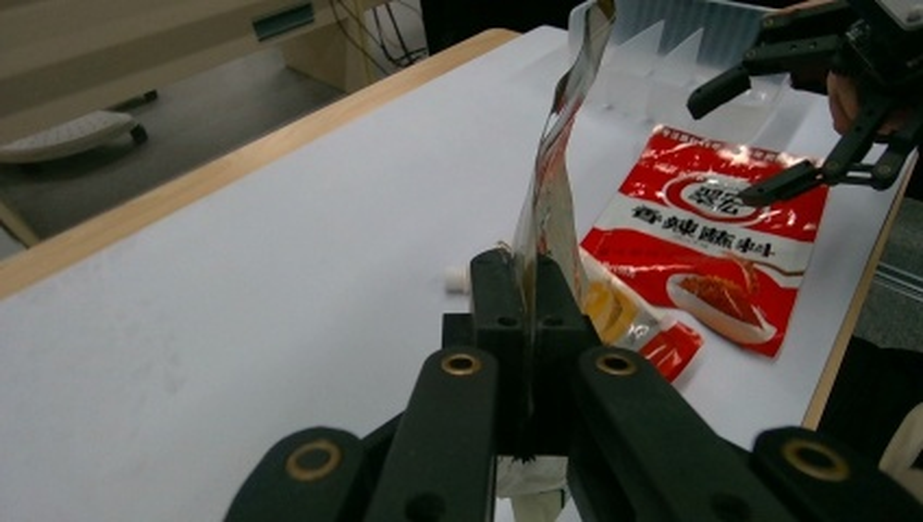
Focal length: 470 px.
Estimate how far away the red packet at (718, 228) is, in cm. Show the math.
Physical size: about 15.7 cm
Edge pixels: (624, 183), (803, 268)
Size in the image = sqrt((803 - 624)^2 + (268 - 183)^2) = 198 px
Depth = focal length * physical size / size in the image = 470 * 15.7 / 198 = 37.3 cm
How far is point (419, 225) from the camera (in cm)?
41.5
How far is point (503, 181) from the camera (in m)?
0.454
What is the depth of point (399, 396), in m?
0.301
